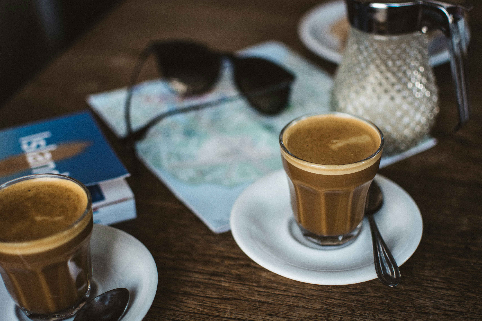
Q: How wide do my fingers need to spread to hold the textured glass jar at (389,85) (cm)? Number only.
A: 8.4
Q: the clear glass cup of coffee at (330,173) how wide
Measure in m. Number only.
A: 0.063
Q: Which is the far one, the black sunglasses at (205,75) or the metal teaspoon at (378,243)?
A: black sunglasses
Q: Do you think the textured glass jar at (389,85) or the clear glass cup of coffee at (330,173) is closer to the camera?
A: clear glass cup of coffee
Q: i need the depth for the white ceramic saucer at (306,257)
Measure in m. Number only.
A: 0.432
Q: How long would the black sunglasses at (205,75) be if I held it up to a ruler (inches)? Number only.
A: 6.9
